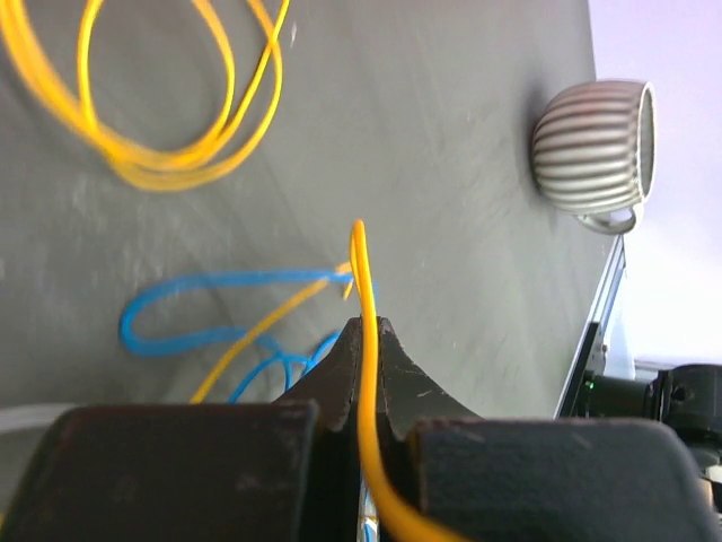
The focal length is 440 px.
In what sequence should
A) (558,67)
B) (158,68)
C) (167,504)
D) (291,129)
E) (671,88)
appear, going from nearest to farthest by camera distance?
1. (167,504)
2. (158,68)
3. (291,129)
4. (558,67)
5. (671,88)

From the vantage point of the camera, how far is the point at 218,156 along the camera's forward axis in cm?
13.5

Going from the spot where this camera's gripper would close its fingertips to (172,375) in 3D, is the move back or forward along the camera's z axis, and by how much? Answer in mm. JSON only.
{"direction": "back", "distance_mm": 24}

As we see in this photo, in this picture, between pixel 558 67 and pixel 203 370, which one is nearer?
pixel 203 370

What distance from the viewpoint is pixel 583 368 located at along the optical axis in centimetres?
47.2

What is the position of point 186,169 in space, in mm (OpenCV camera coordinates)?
(-52, -29, 127)

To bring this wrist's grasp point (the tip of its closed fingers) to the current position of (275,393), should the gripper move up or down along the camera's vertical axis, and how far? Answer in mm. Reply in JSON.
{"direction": "down", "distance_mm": 24}

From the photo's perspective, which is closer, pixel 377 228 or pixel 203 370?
pixel 203 370

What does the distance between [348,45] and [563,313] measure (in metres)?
0.35

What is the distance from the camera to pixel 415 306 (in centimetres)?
22.4

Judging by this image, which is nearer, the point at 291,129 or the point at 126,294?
the point at 126,294

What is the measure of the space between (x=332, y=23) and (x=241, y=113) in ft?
0.20

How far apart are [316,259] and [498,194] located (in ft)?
0.59

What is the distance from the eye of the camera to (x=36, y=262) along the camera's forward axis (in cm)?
10.0

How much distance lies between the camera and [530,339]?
0.36 m

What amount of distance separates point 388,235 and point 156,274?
0.11 meters

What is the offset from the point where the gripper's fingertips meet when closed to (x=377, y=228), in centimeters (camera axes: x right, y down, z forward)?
(0.4, -3.8, 4.9)

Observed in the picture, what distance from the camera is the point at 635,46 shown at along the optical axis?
0.51m

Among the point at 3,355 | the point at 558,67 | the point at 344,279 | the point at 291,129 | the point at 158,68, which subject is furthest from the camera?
the point at 558,67

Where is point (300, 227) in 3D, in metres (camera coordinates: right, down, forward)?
(-0.024, -0.016, 0.163)

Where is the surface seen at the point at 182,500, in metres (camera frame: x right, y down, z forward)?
(-0.013, 0.016, 0.030)

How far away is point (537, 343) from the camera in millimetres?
376

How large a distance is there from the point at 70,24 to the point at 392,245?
0.461ft

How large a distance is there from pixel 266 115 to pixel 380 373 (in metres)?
0.10

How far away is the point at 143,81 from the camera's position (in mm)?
117

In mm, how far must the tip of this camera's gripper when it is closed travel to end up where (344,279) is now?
38

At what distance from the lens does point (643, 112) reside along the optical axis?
1.133 feet
